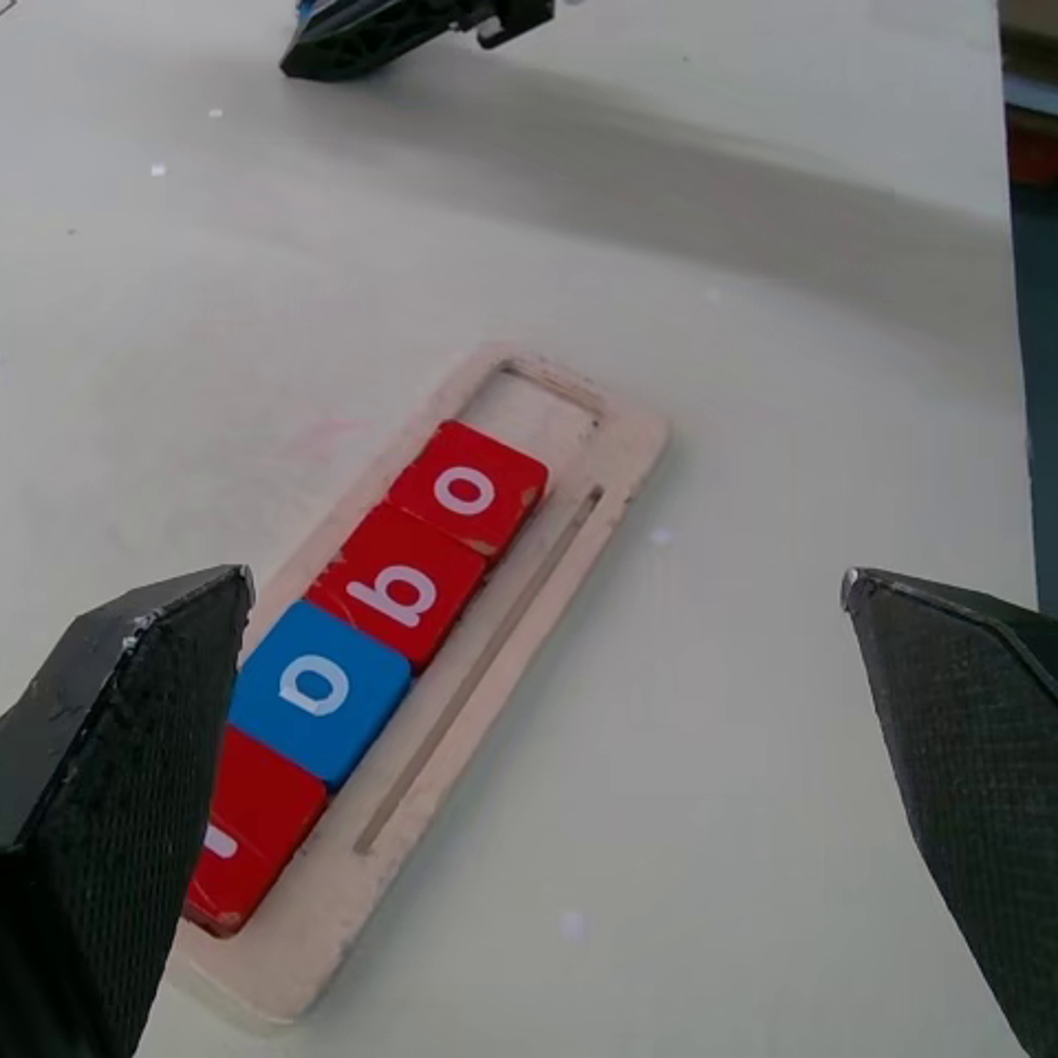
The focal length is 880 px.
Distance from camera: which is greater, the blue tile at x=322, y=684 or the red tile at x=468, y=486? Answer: red tile
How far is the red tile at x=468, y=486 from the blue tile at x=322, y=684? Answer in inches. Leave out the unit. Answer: 2.4
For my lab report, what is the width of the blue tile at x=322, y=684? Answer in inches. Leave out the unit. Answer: 1.3
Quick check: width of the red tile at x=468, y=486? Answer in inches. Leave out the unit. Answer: 1.2
